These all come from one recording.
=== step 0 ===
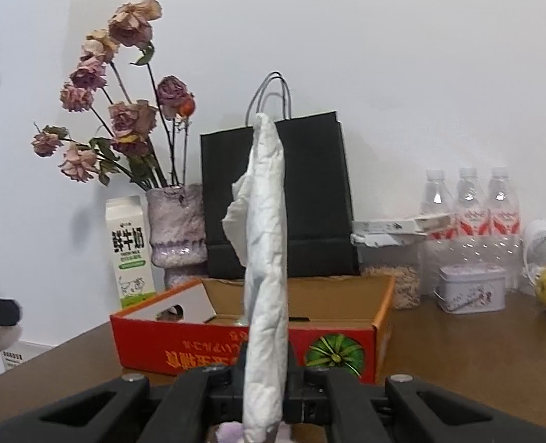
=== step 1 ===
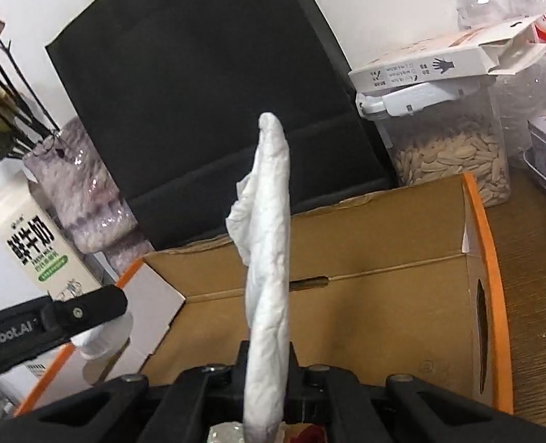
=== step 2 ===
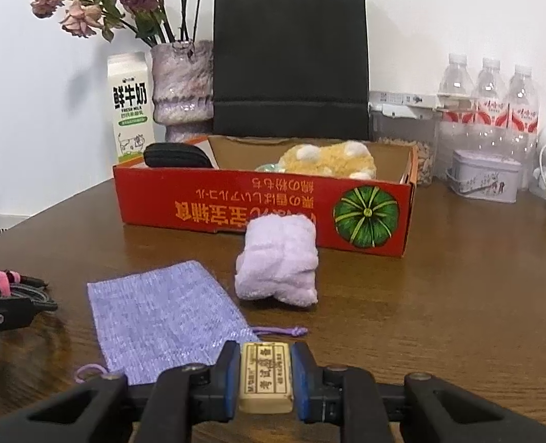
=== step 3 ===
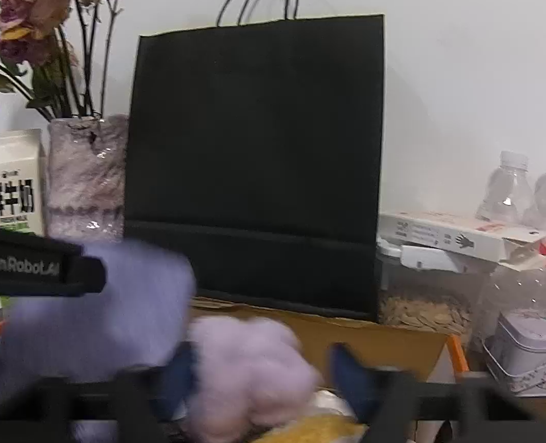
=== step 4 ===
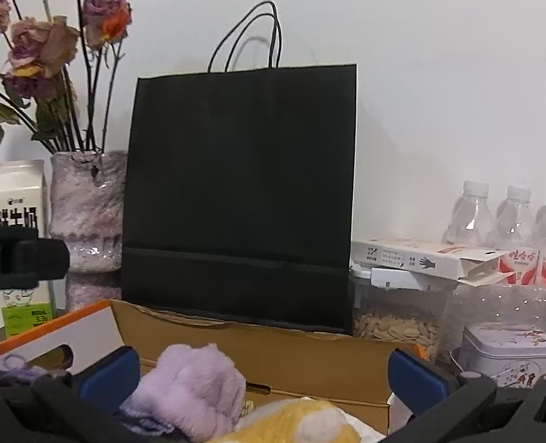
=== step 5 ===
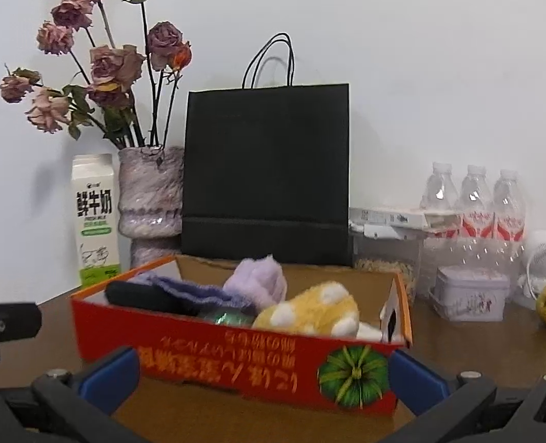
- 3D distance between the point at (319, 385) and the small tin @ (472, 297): 12.3 inches
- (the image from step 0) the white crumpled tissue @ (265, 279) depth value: 3.7 inches
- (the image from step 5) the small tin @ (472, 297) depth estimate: 18.8 inches
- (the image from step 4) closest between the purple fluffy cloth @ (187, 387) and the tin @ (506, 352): the purple fluffy cloth
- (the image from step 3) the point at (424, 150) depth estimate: 15.7 inches
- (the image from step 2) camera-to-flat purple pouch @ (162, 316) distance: 9.8 inches
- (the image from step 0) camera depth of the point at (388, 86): 25.8 inches
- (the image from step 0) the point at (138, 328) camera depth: 16.2 inches
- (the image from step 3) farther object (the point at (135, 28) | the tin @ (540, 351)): the point at (135, 28)
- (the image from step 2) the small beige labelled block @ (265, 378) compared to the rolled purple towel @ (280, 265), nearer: the small beige labelled block
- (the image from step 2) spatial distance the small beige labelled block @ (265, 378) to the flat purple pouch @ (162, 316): 6.3 inches
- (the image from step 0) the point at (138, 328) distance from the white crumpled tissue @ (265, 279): 14.6 inches
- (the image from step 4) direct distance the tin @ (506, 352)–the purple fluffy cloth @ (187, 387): 12.3 inches
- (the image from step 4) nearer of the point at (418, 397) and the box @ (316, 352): the point at (418, 397)
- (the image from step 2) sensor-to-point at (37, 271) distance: 12.9 inches
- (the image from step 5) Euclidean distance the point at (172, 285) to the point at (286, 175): 10.7 inches
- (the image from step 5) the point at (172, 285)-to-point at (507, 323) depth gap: 5.5 inches
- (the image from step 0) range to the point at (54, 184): 36.0 inches
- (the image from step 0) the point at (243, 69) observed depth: 28.9 inches
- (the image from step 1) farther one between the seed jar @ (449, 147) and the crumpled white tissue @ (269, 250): the seed jar
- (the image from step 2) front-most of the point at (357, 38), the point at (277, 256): the point at (277, 256)
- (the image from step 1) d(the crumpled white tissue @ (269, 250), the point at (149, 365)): 11.6 inches
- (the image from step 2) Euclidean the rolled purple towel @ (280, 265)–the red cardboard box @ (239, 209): 5.5 inches
